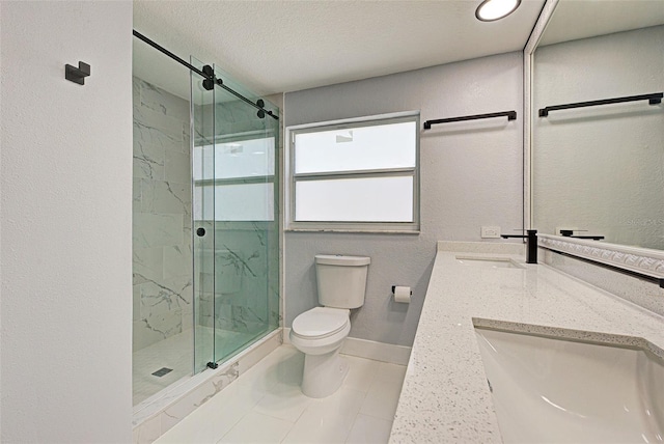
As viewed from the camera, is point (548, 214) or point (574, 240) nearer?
point (574, 240)

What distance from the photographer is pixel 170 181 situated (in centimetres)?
255

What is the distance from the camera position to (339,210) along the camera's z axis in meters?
2.47

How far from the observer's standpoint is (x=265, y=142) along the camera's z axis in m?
2.43

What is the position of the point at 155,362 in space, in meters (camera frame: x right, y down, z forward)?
(-1.25, 0.99, 2.07)

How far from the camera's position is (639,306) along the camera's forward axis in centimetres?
82

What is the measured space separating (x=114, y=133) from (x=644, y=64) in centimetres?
179

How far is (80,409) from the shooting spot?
3.40ft

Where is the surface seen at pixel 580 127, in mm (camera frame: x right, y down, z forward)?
(1064, -406, 1253)

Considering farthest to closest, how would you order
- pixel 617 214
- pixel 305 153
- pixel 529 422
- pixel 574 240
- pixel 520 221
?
pixel 305 153, pixel 520 221, pixel 574 240, pixel 617 214, pixel 529 422

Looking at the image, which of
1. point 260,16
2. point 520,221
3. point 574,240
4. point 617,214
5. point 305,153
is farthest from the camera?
point 305,153

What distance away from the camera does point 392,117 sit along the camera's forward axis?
2.29 metres

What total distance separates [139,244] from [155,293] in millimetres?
438

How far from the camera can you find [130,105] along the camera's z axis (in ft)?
4.01

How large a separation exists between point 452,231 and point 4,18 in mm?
2292

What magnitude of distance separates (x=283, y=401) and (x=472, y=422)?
5.46 ft

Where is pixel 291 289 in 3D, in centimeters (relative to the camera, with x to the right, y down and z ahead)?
(-36, 59, 255)

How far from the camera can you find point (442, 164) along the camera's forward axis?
2.11 metres

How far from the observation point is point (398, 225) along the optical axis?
2285 mm

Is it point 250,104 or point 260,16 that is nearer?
point 260,16

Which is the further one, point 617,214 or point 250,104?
point 250,104

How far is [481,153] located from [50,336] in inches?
93.7

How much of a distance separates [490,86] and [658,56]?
1344 mm
